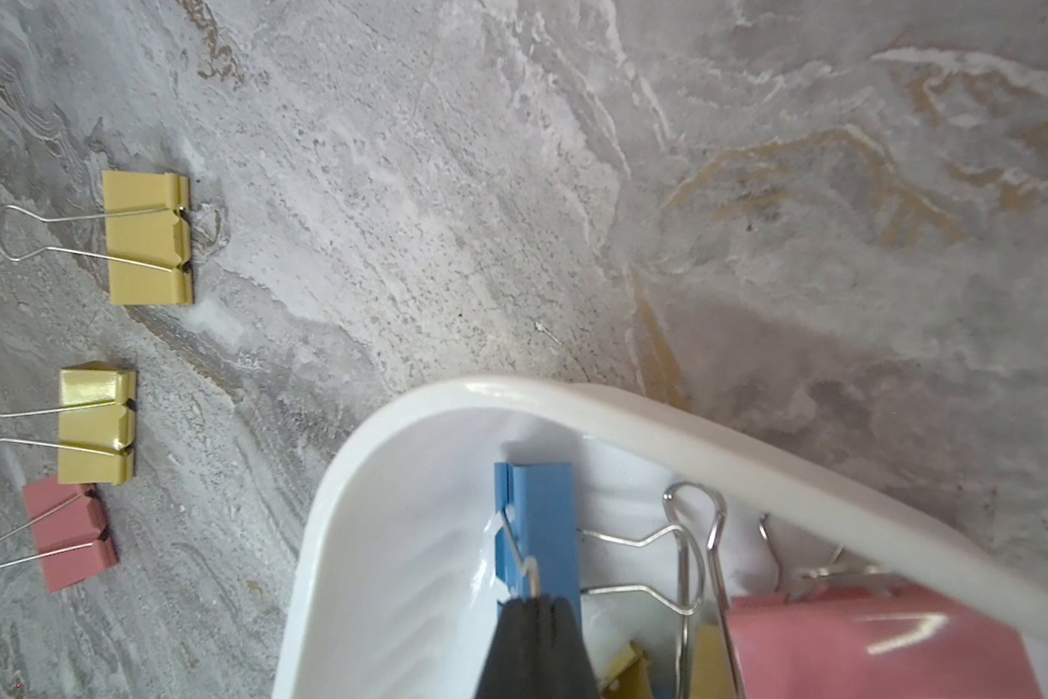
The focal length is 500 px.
Measuring distance in pixels from the image's bottom edge, which of the blue clip at <532, 488> or the pink binder clip at <847, 651> is closer? Answer: the pink binder clip
Suppose a radar at the camera lens pinged once. Would the echo off the yellow clip at <97, 429> arrive before the echo off the pink binder clip at <847, 651>? Answer: no
If one person said the pink binder clip at <847, 651> is left of the blue clip at <532, 488> and another said the blue clip at <532, 488> is left of the pink binder clip at <847, 651>, which claim would be wrong, the second claim or the first claim? Answer: the first claim
If the image were wrongly displayed as its mirror image, which way would one look from the blue clip at <532, 488> to find the yellow clip at <97, 429>, right or left? Answer: right
If a pointer landed on the yellow clip at <97, 429> when it was meant for the pink binder clip at <847, 651>, which direction would correct it, right or left? Answer: right
Suppose the lens is sharp at the distance of the yellow clip at <97, 429>. Is the pink binder clip at <847, 651> blurry from being behind the focus or in front of the focus? Answer: in front of the focus
